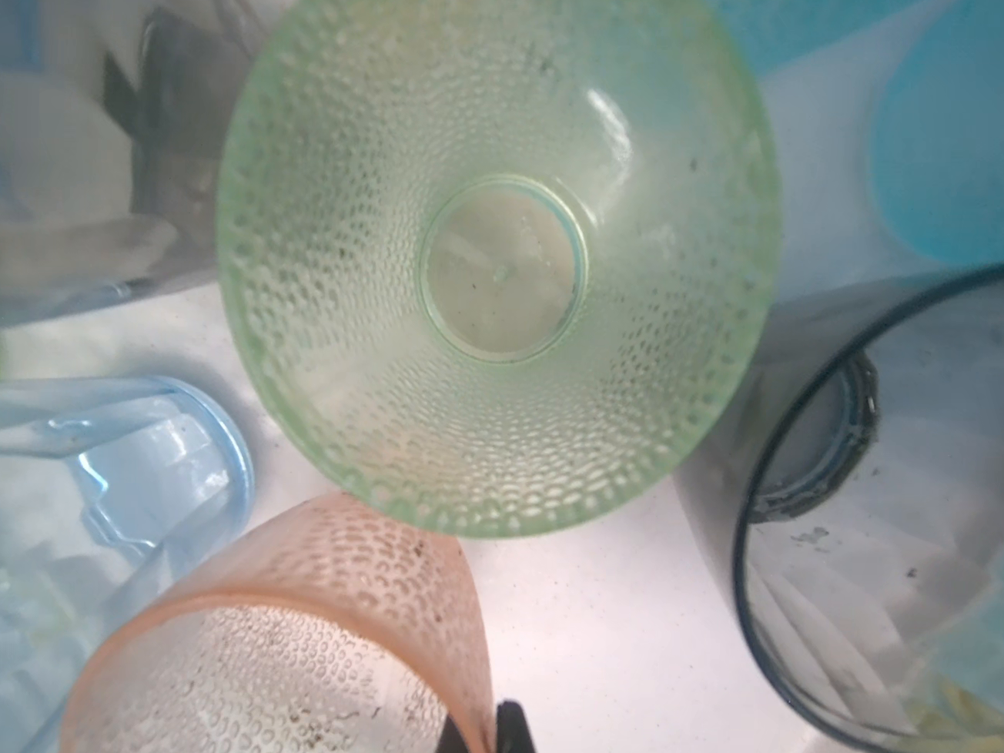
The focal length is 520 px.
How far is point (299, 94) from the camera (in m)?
0.07
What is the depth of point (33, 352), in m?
0.16
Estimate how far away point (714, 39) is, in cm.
6.4
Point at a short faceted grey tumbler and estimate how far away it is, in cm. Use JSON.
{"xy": [928, 476], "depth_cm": 15.3}
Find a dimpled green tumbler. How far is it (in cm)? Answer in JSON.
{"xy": [503, 229], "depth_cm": 14.2}
